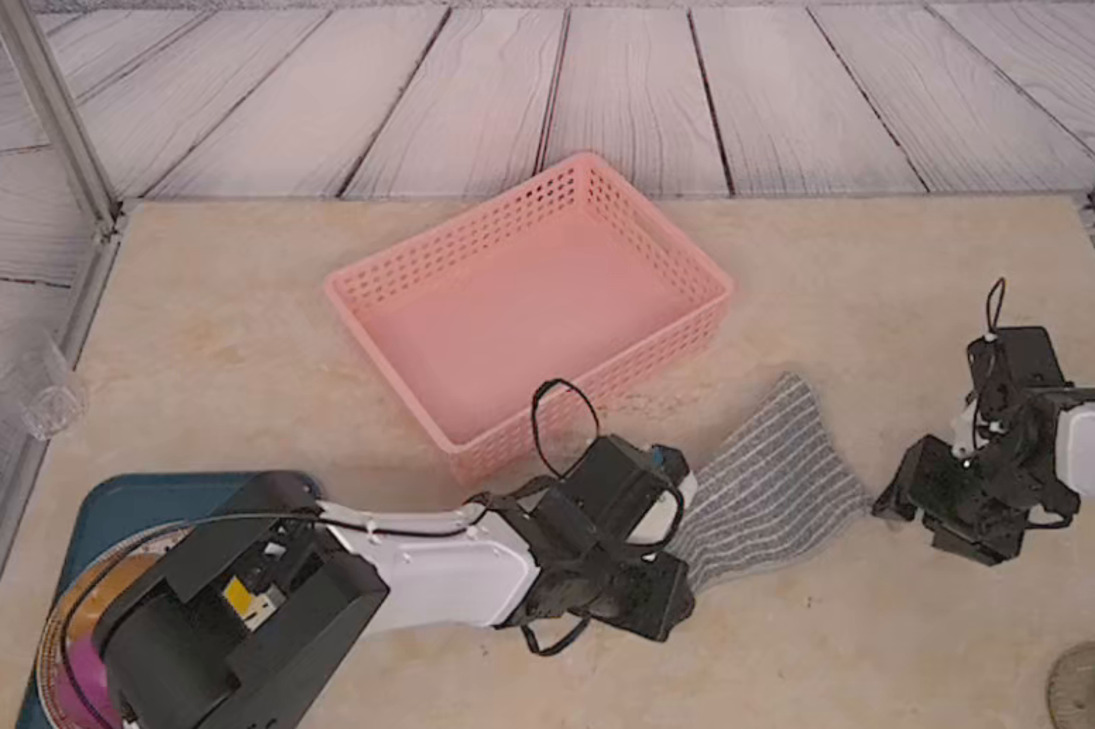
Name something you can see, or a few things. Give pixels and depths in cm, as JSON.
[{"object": "grey striped square dishcloth", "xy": [769, 475], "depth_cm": 93.0}, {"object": "clear plastic cup", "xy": [20, 371], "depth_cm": 104.3}, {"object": "pink plastic basket", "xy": [569, 277], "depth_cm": 114.3}, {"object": "patterned plate", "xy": [76, 722], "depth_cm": 81.6}]
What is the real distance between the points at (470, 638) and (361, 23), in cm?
61.1
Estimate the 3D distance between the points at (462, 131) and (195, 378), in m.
0.389
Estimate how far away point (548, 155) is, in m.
1.223
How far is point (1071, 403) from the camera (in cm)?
70.3
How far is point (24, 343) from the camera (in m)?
1.023
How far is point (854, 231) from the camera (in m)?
1.216
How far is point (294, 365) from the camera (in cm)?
109.4
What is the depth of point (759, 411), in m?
0.967
